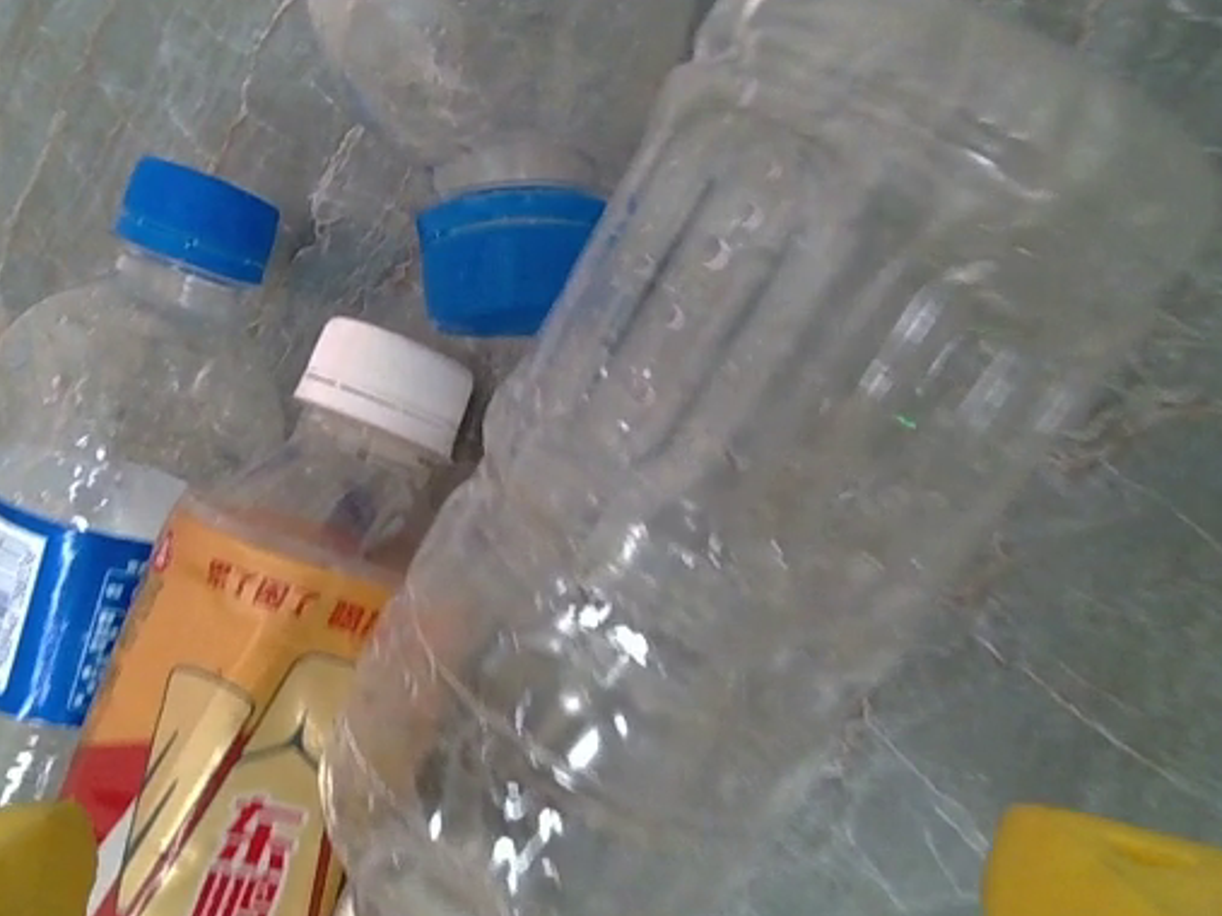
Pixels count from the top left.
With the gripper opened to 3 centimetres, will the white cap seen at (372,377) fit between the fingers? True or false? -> true
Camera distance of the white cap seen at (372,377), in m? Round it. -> 0.16 metres
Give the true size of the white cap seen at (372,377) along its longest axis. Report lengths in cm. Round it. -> 3 centimetres
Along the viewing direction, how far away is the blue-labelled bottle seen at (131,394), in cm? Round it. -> 18 centimetres
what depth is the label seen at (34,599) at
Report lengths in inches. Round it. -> 7 inches
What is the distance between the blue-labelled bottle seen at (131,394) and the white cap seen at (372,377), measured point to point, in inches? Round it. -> 2 inches
